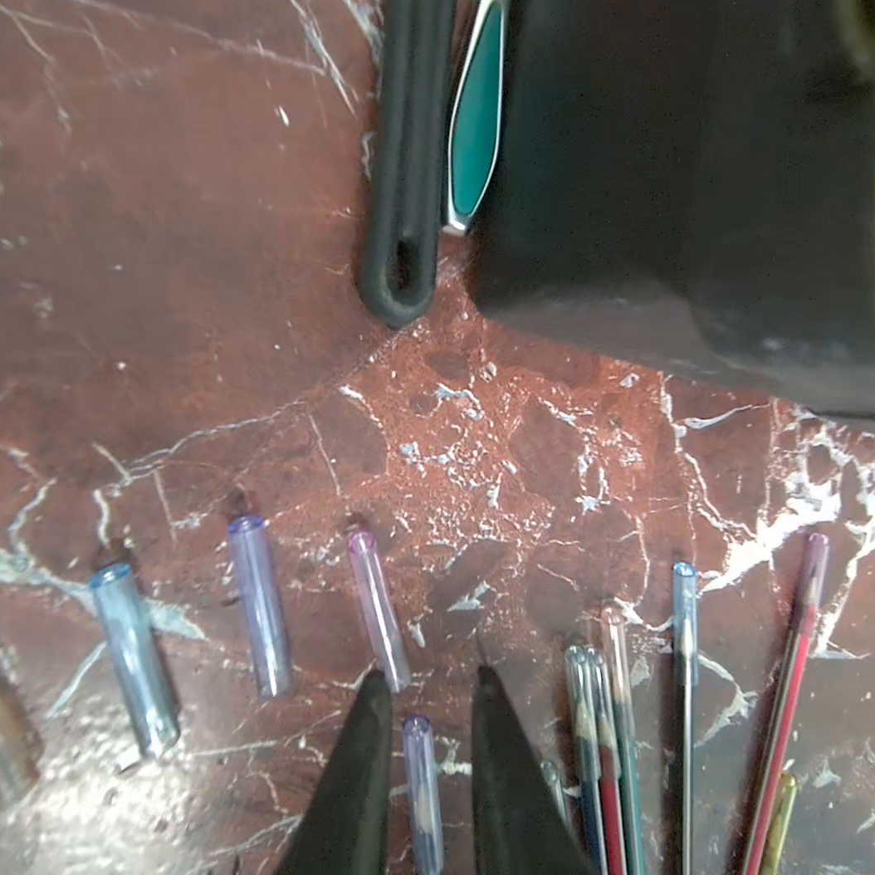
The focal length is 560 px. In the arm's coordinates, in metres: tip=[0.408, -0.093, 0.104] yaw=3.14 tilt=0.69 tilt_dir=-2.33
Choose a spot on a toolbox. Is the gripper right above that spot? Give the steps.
Toolbox: at (711, 179)
Where the gripper would land: (292, 556)
Gap right in the image ≈ 0.037 m
Gap up in the image ≈ 0.079 m
Image right, in the arm's axes = (cos(yaw), sin(yaw)) = (cos(3.14), sin(3.14)) = (-1.000, 0.002)
Image up, in the arm's axes = (-sin(yaw), cos(yaw)) = (-0.002, -1.000)
Move = gap right × image right + gap up × image up = 0.037 × (-1.000, 0.002) + 0.079 × (-0.002, -1.000) = (-0.037, -0.079) m
Goal = tip + move = (0.408, -0.093) + (-0.037, -0.079) = (0.371, -0.172) m
Length of the move = √((-0.037)² + (-0.079)²) = 0.087 m
Lined up (within 0.02 m)? 0.087 ≥ 0.02, so no
